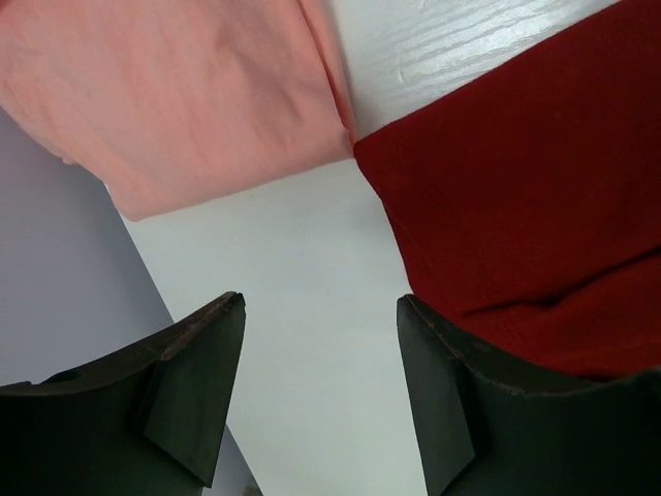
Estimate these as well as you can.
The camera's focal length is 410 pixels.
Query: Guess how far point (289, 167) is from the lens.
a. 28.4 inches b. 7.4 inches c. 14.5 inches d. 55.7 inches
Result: b. 7.4 inches
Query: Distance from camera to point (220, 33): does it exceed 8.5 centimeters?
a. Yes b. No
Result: a. Yes
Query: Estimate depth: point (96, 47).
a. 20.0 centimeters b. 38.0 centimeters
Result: a. 20.0 centimeters
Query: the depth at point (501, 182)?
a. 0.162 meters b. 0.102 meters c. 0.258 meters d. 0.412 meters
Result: a. 0.162 meters
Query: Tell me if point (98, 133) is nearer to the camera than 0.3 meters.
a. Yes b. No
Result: a. Yes
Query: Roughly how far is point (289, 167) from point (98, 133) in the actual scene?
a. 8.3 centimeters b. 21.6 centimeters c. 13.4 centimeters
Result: c. 13.4 centimeters
